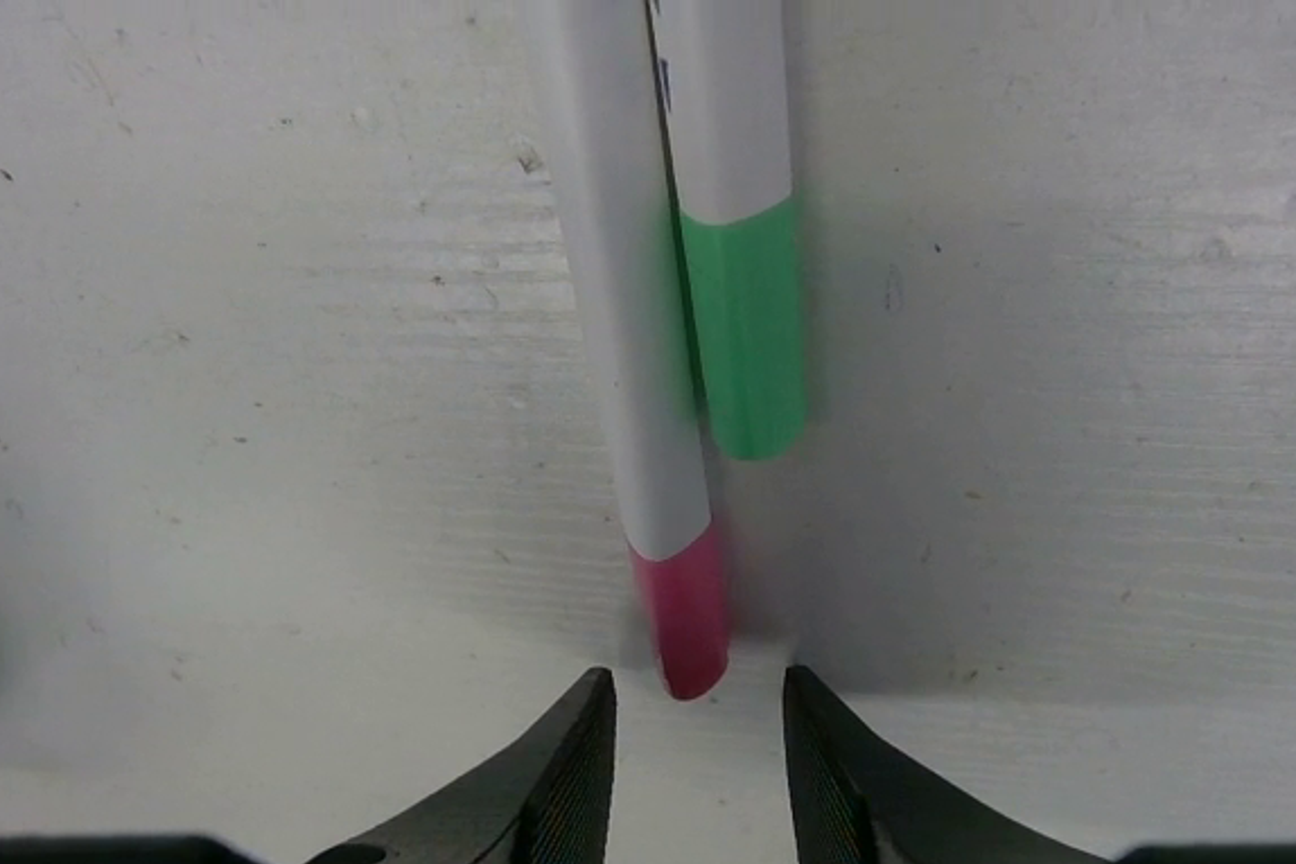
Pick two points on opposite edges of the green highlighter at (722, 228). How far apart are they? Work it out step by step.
Actual size ≈ 1.2 cm
Edges: (682, 232), (795, 222)
Size in the image = √((795 − 682)² + (232 − 222)²) = 113 px
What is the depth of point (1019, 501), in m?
0.12
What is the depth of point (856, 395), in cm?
11.2
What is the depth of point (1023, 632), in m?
0.13
